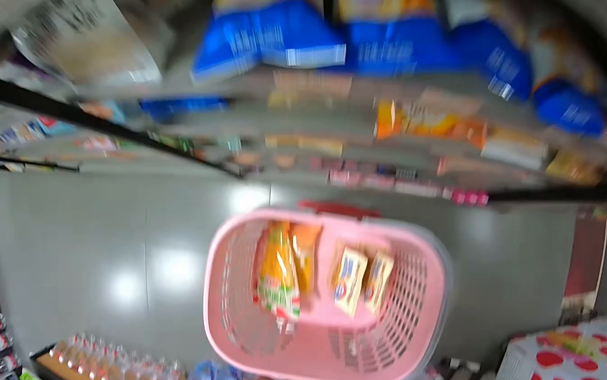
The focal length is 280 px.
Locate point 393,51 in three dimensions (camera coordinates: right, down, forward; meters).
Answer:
(0.063, -0.096, 0.168)

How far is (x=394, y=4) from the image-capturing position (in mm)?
150

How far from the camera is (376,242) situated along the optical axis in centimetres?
63.5

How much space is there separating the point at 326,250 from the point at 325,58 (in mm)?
530

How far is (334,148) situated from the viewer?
0.555m

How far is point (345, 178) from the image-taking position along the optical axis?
923 mm

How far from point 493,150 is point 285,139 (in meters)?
0.375

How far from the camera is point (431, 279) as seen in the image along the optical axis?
424 millimetres

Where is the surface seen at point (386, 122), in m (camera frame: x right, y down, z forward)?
(0.113, -0.092, 0.362)

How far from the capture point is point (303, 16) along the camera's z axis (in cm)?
15.4

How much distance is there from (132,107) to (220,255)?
292 mm

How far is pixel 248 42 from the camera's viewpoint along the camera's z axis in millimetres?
169

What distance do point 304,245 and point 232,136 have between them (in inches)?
11.56

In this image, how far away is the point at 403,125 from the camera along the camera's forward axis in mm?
348

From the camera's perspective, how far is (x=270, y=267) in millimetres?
609

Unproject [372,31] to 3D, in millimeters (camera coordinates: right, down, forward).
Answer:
(48, -108, 163)
